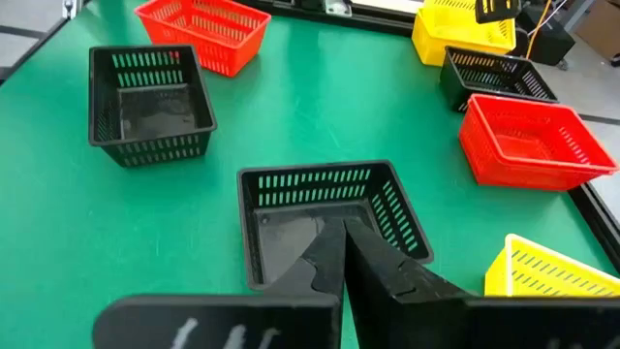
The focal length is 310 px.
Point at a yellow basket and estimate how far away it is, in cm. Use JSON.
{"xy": [447, 27], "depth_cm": 59.0}
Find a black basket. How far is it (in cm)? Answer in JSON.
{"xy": [151, 120], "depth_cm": 35.5}
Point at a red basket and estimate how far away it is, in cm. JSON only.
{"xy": [533, 148], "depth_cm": 43.6}
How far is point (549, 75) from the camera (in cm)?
228.3
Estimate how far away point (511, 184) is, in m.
0.386
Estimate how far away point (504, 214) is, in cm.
36.5
